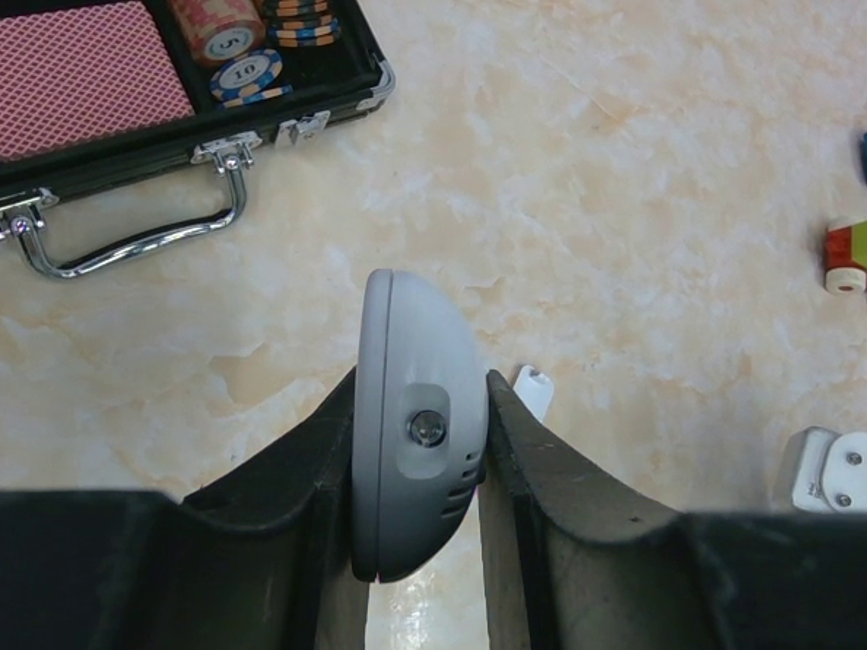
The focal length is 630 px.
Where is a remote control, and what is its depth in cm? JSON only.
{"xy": [412, 339], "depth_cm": 8.8}
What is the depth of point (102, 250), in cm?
29.2
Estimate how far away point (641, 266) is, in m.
0.44
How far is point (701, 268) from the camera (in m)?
0.46
